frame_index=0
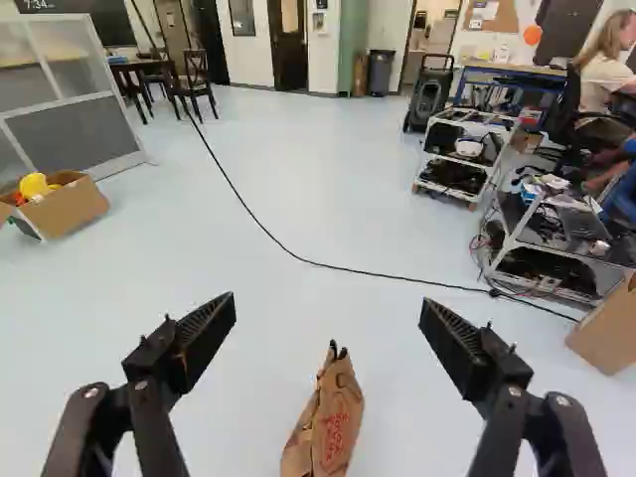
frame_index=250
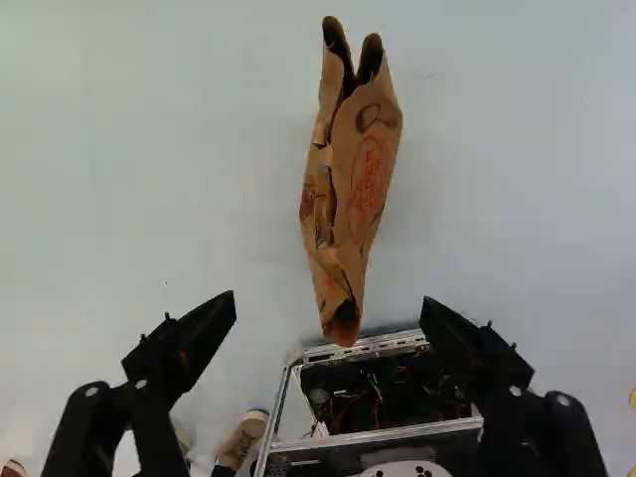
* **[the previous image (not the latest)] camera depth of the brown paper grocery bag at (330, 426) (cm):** 65
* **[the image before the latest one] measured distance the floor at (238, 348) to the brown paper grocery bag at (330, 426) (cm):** 56
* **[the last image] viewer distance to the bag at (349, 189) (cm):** 34
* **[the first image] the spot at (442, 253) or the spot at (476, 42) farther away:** spot at (476, 42)
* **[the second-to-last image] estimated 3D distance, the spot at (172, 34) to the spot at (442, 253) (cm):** 811
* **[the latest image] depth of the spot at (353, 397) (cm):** 63
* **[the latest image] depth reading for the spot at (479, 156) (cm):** 56
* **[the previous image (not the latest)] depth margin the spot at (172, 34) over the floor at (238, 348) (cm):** 467
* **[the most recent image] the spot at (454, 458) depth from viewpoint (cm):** 41
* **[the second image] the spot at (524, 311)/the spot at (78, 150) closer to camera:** spot at (78, 150)
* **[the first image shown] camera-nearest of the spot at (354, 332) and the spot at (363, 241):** spot at (354, 332)
